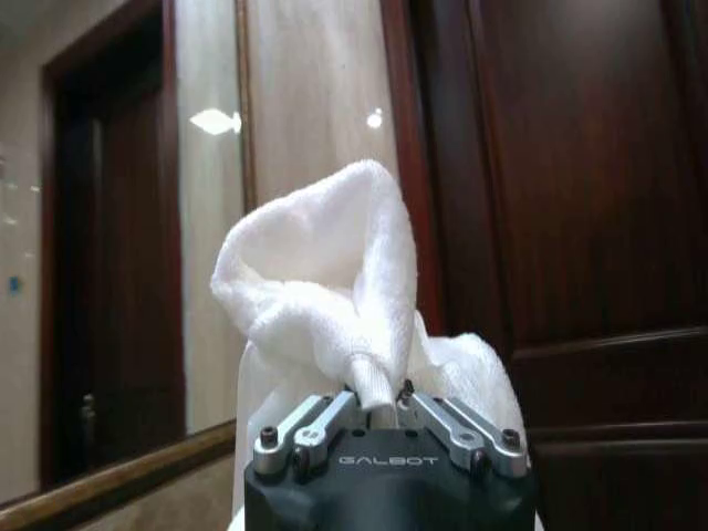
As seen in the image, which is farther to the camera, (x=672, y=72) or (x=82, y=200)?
(x=82, y=200)

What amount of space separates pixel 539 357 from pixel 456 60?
2.019ft

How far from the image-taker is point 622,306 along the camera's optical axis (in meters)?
0.780

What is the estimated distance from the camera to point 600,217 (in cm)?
80.8

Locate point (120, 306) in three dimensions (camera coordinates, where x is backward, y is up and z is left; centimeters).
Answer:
(-144.0, -10.8, 95.4)

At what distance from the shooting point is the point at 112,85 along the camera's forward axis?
158.1cm

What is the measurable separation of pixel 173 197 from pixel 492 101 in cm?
103.0

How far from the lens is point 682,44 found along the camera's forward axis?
764 mm

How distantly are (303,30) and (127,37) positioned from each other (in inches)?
32.43

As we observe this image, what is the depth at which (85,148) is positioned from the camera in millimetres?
1600

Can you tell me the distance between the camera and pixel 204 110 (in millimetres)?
1209

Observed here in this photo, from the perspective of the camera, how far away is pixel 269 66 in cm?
112.5

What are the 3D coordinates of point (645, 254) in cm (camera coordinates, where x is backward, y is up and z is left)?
(-76.9, 2.6, -61.7)

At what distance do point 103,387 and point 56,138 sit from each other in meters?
0.820

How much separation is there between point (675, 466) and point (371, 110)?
2.952 feet

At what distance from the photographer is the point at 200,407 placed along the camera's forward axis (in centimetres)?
109.7

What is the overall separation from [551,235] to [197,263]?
3.362ft

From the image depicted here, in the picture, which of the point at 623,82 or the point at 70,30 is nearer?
the point at 623,82

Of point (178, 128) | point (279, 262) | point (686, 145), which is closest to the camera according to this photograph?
point (279, 262)

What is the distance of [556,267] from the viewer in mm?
838

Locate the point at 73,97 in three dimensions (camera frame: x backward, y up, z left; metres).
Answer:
(-1.598, 0.578, 1.266)

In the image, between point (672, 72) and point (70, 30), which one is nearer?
point (672, 72)

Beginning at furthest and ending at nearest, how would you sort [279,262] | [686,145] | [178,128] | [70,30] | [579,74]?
1. [70,30]
2. [178,128]
3. [579,74]
4. [686,145]
5. [279,262]
